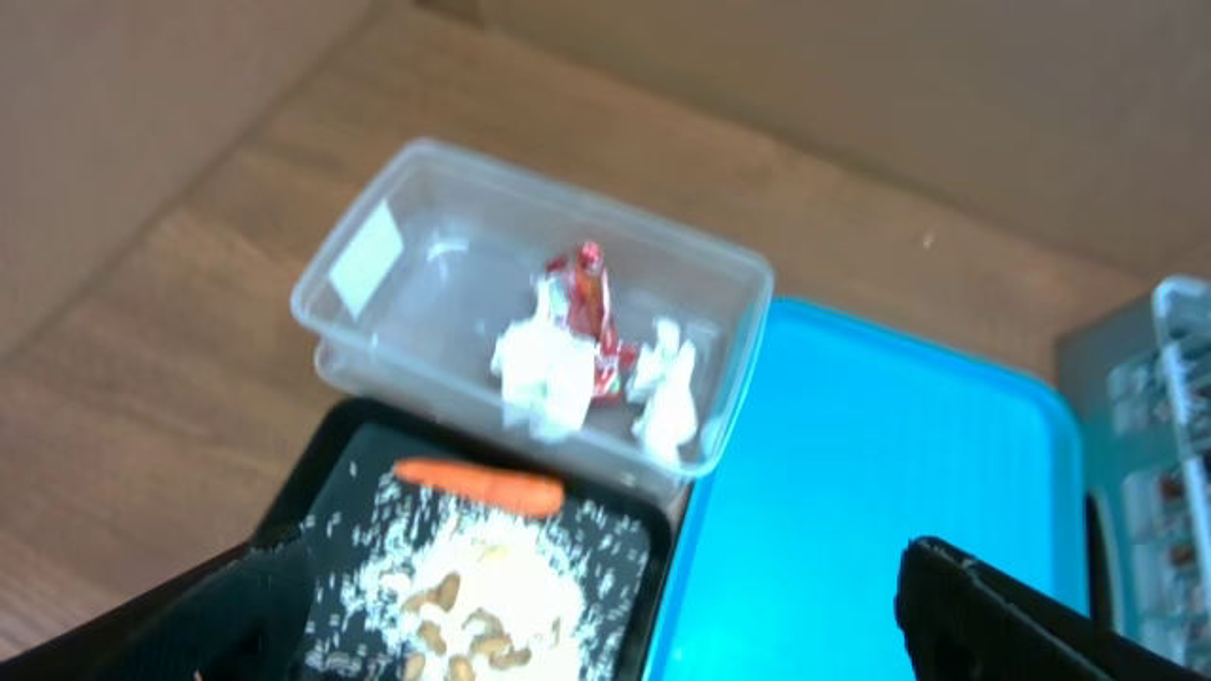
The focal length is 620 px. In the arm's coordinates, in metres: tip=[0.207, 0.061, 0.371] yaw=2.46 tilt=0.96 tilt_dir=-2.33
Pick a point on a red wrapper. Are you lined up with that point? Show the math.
Red wrapper: at (578, 273)
Where the gripper would land if it went straight down: (544, 652)
Error right in the image ≈ 0.010 m
Error up in the image ≈ 0.284 m
Image right, in the arm's axes = (cos(yaw), sin(yaw)) = (cos(2.46), sin(2.46)) = (-0.777, 0.630)
Image up, in the arm's axes = (-sin(yaw), cos(yaw)) = (-0.630, -0.777)
Move = error right · image right + error up · image up = 0.010 · (-0.777, 0.630) + 0.284 · (-0.630, -0.777) = (-0.187, -0.214) m
Target = tip + move = (0.207, 0.061) + (-0.187, -0.214) = (0.020, -0.153) m
Length of the move = √((-0.187)² + (-0.214)²) = 0.284 m
Lined up (within 0.02 m)? 0.284 ≥ 0.02, so no
